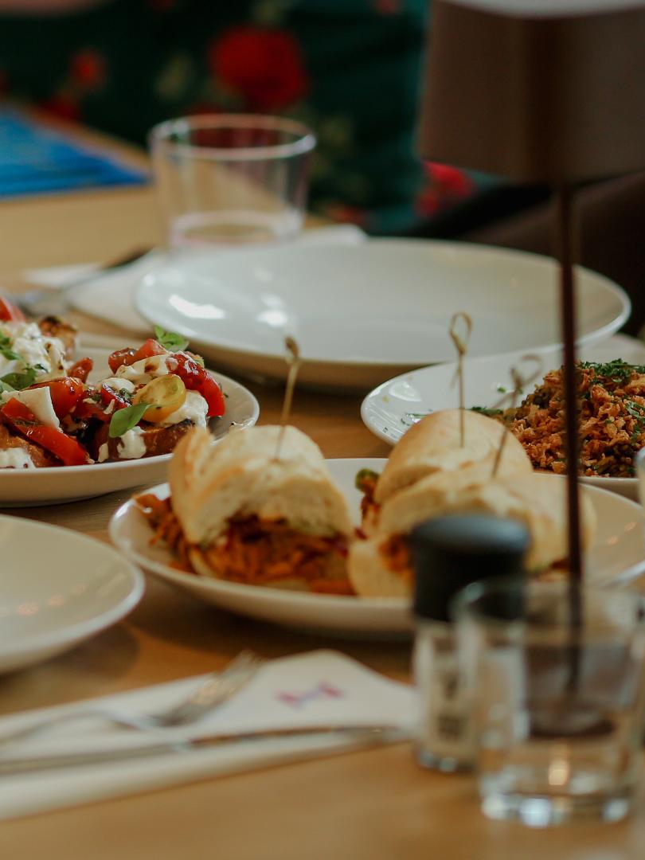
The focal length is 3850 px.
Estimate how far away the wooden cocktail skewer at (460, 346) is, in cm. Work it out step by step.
Endpoints: (460, 312), (460, 445)
Physical span ≈ 6.2 cm
Apparent span = 445 − 312 = 133 px
Depth = focal length × physical span ÷ apparent span = 3850 × 6.2 ÷ 133 = 179.5 cm
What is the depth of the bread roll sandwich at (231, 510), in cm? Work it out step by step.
Endpoints: (137, 506), (349, 506)
Physical span ≈ 9.7 cm
Apparent span = 349 − 137 = 212 px
Depth = focal length × physical span ÷ apparent span = 3850 × 9.7 ÷ 212 = 176.2 cm
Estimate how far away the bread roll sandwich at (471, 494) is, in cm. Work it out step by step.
Endpoints: (350, 548), (566, 506)
Physical span ≈ 9.9 cm
Apparent span = √((566 − 350)² + (548 − 506)²) = 220 px
Depth = focal length × physical span ÷ apparent span = 3850 × 9.9 ÷ 220 = 173.2 cm
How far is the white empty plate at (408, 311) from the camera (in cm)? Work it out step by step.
Endpoints: (142, 317), (628, 298)
Physical span ≈ 29.0 cm
Apparent span = √((628 − 142)² + (317 − 298)²) = 486 px
Depth = focal length × physical span ÷ apparent span = 3850 × 29.0 ÷ 486 = 229.7 cm
